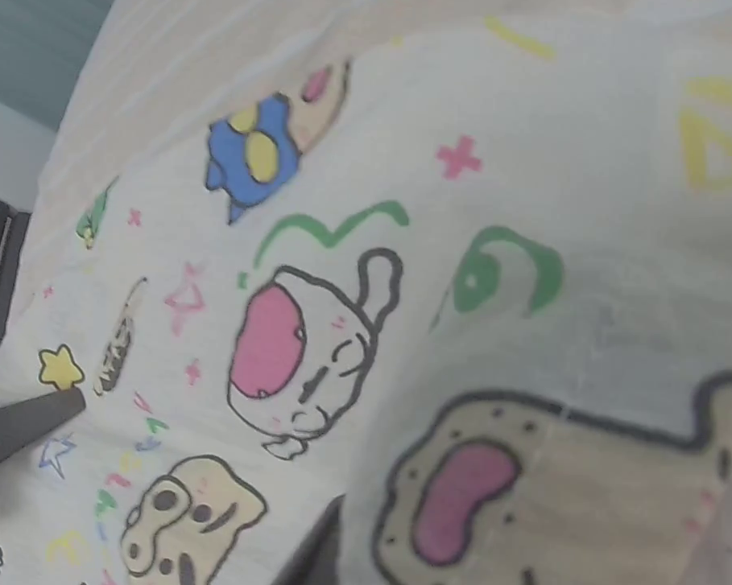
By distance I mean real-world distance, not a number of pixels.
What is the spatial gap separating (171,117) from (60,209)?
0.594ft

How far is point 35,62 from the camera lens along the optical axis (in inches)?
52.89

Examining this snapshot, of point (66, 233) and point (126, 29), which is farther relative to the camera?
point (126, 29)

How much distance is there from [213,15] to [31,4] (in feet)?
5.636

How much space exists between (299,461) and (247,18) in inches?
9.43

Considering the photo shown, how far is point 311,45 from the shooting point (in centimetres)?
17.0

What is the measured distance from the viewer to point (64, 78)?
1.474 m

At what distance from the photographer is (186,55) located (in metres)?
0.249

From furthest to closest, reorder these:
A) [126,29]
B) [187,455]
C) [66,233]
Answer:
[126,29] > [66,233] > [187,455]

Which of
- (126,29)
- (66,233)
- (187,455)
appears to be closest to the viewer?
(187,455)

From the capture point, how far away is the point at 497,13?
120 millimetres

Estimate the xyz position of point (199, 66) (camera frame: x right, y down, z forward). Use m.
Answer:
(-0.105, -0.140, 0.231)

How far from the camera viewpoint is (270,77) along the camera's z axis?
179 mm

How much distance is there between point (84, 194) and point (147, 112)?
0.298 feet

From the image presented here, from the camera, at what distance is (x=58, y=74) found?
1446 mm

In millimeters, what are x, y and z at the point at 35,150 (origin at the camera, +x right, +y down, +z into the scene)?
(-1553, -648, 1583)

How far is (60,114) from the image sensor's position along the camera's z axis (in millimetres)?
1635

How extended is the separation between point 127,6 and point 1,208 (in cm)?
155.7

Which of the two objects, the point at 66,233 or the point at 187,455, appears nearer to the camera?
the point at 187,455

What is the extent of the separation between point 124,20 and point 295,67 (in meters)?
0.443

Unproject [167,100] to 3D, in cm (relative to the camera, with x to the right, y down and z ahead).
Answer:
(-13.0, -12.4, 24.2)

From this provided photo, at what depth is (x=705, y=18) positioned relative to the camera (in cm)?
8.2
